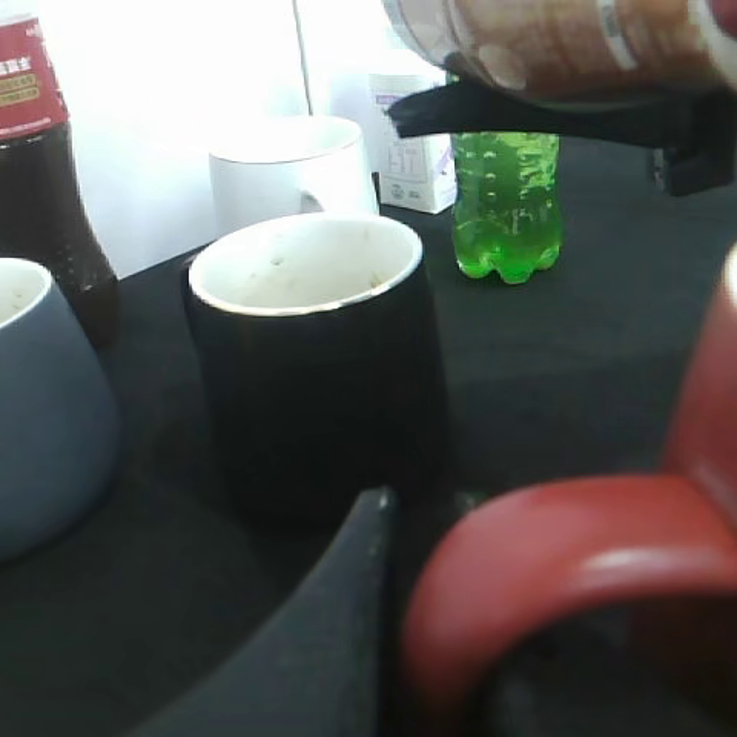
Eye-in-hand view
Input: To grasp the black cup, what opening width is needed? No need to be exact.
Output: ~8 cm
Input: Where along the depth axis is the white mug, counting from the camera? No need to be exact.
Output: ~36 cm
